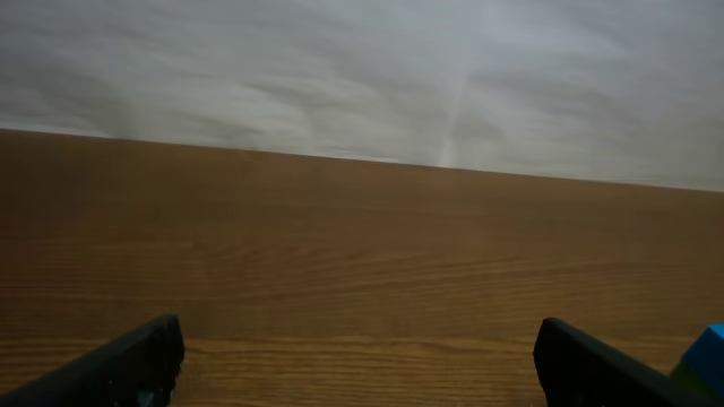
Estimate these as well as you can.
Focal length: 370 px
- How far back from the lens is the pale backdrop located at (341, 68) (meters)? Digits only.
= 0.58
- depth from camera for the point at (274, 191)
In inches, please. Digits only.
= 21
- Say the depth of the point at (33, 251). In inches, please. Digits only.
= 14
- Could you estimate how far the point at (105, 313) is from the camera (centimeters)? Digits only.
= 31
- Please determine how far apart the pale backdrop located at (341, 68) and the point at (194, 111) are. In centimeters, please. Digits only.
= 25
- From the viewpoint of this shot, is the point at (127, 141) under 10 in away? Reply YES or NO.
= NO
